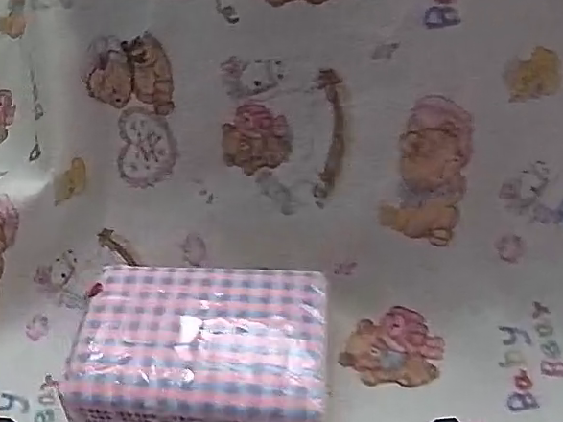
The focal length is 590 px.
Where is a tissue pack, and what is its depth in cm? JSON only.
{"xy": [190, 359], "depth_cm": 15.7}
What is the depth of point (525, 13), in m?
0.144
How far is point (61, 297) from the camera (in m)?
0.212
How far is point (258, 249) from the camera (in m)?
0.200
